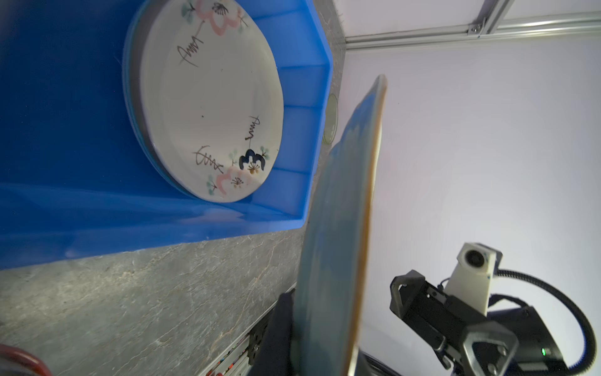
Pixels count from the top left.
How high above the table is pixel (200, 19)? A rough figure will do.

34mm

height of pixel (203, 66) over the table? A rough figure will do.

35mm

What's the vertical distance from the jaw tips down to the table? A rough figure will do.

183mm

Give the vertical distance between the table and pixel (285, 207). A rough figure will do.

69mm

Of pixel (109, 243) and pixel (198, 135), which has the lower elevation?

Pixel (198, 135)

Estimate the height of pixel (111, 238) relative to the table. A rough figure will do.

98mm

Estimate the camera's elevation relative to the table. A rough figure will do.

213mm

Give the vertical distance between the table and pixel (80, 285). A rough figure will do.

0mm

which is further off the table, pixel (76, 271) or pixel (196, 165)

Pixel (196, 165)

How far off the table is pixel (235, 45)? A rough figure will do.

33mm

